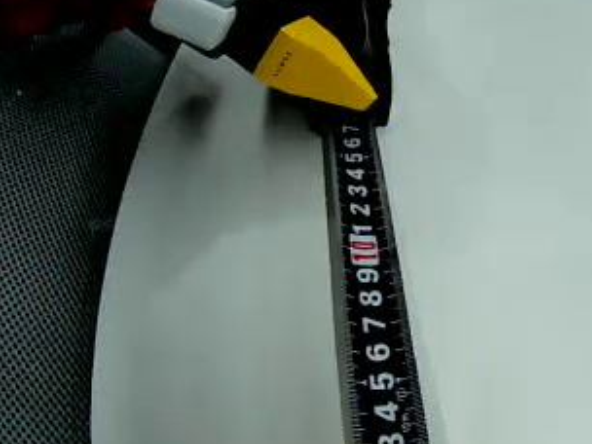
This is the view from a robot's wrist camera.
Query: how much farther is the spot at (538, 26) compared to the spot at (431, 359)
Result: roughly 4 in
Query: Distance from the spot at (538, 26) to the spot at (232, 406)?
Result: roughly 11 in
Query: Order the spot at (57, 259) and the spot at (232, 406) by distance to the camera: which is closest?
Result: the spot at (232, 406)
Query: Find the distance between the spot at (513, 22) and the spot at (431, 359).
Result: roughly 9 in
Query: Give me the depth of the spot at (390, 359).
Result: roughly 5 in
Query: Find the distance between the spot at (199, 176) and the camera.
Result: roughly 9 in
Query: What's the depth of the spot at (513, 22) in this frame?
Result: roughly 9 in
